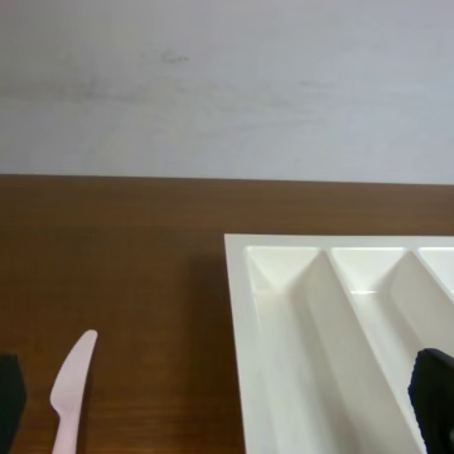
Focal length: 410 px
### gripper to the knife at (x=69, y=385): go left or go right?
left

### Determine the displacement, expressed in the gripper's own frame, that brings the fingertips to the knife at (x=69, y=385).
left: 10.5 centimeters, then down: 15.0 centimeters, then forward: 13.5 centimeters

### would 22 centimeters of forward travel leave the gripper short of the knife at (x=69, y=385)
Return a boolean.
false

